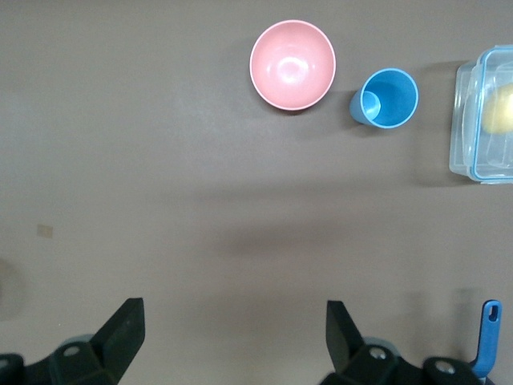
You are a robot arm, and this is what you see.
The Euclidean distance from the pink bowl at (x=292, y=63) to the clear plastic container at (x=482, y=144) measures 13.3 inches.
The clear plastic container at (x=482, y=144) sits 19.6 inches from the camera.
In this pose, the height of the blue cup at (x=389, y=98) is 4.1 inches.
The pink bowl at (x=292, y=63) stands 1.9 inches high.
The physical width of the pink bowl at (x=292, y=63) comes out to 5.4 inches.
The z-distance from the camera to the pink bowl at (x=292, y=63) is 20.7 inches.
